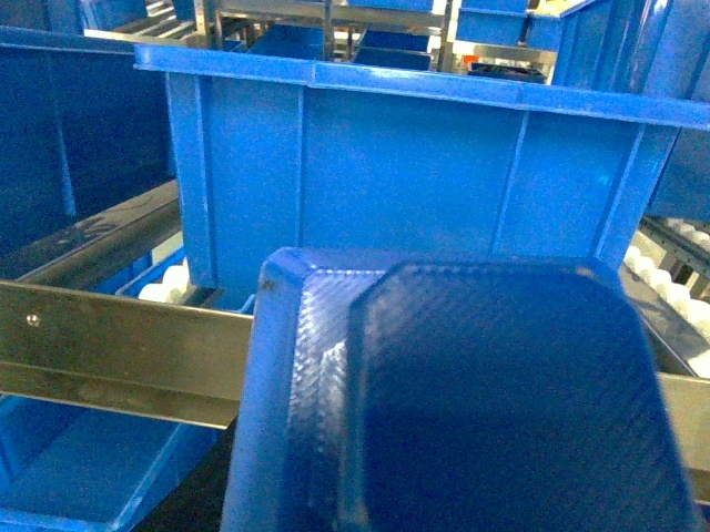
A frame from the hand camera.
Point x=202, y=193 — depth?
The depth is 30.8 centimetres.
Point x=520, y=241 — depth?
The depth is 30.3 centimetres.
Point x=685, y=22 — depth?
The depth is 58.7 centimetres.
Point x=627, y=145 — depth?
The depth is 26.9 centimetres.
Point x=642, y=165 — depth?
The depth is 27.3 centimetres.
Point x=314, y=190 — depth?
The depth is 29.9 centimetres.
